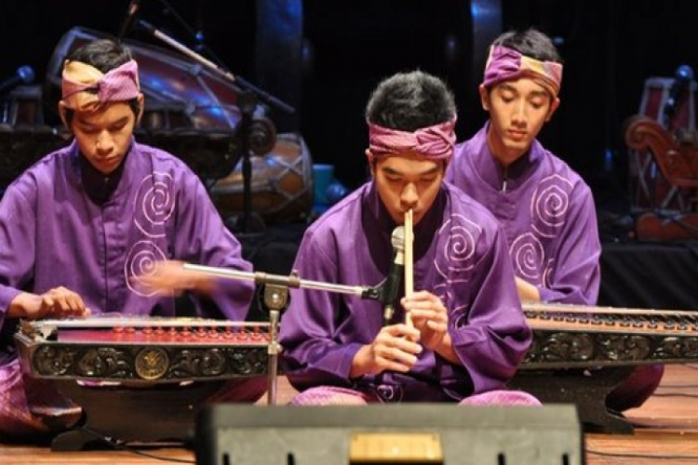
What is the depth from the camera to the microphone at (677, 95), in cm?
1540.6
